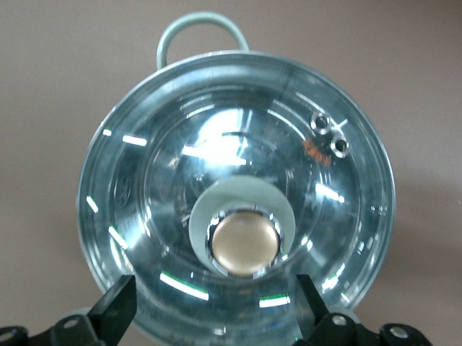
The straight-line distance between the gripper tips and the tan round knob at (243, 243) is 3.4 centimetres.
